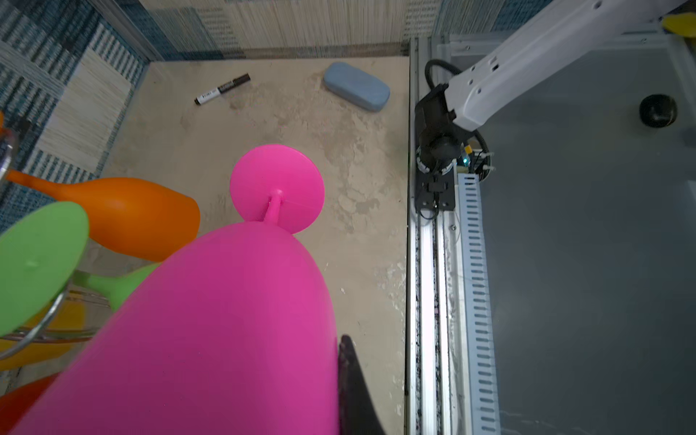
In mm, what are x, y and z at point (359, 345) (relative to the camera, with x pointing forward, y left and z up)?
(408, -39, -211)

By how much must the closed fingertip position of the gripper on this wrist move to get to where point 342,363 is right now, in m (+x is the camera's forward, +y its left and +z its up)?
(-0.017, -0.002, 0.005)

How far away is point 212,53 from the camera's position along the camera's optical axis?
2.257 ft

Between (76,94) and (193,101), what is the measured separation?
0.237 meters

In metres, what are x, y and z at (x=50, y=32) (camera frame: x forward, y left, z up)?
(0.497, 0.587, 0.345)

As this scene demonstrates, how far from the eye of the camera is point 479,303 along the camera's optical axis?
0.405 m

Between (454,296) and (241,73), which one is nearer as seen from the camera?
(454,296)

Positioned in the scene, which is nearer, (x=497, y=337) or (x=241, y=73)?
(x=497, y=337)

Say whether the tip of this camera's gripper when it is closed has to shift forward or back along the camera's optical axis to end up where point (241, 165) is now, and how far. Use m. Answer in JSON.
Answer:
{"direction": "forward", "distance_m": 0.097}

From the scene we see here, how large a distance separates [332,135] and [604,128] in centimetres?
53.6

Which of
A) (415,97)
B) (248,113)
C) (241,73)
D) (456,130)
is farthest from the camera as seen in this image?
(241,73)

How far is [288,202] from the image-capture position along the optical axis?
20.3cm

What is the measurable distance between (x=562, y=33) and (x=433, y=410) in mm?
476

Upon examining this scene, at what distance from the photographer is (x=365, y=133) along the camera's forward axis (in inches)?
20.98

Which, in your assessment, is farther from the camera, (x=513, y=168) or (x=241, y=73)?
(x=241, y=73)

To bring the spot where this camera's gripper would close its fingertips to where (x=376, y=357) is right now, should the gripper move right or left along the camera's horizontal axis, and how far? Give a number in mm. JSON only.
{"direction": "right", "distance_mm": 66}

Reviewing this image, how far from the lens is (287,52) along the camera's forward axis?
0.661 meters

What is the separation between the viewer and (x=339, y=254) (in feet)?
1.504

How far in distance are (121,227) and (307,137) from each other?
382 millimetres

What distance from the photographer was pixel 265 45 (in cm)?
64.9

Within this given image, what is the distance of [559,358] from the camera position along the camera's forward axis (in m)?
0.369

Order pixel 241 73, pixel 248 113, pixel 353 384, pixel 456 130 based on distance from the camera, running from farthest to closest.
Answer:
pixel 241 73 → pixel 248 113 → pixel 456 130 → pixel 353 384

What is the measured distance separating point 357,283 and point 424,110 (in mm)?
293

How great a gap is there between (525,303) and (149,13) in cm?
99.4

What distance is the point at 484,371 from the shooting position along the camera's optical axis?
0.376m

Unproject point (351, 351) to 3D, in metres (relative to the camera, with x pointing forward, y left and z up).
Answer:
(0.085, -0.005, -0.046)

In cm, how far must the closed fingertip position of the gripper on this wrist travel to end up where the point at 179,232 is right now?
25.7
